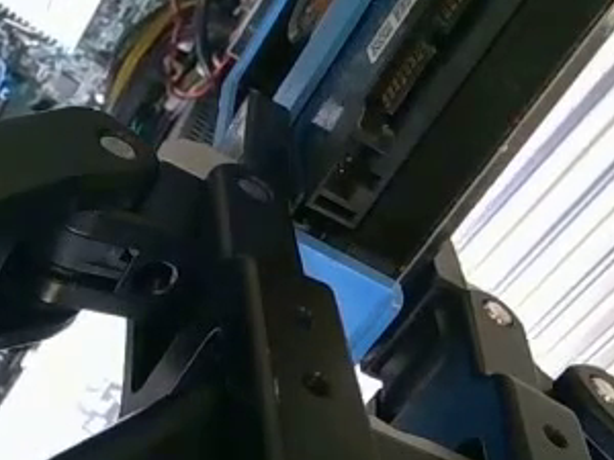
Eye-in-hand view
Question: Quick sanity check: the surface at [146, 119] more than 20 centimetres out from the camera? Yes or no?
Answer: yes

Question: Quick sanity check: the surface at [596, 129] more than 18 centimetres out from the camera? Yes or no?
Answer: yes

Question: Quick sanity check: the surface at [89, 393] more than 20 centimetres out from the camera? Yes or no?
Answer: yes

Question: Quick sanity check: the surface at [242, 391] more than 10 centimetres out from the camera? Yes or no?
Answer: no

